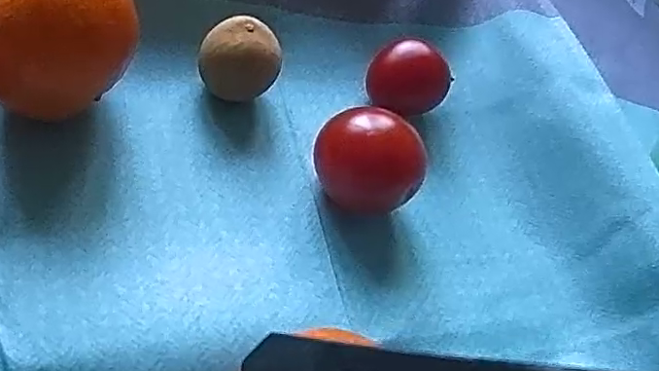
**Question:** If the camera swivels sideways, in which direction, left or right, does the orange seen at (54, 44) get centred before it is lost?
A. left B. right
**Answer:** A. left

**Question:** Which side of the tomato seen at (367, 154), right or left, should a spoon go if it must sit between the tomato seen at (367, 154) and the small tan fruit seen at (238, 57) in the picture?
A. right B. left
**Answer:** B. left

**Question:** If someone looked at this image through the back of the sheet, on which side of the tomato seen at (367, 154) would they see the orange seen at (54, 44), right or left?
A. right B. left
**Answer:** A. right

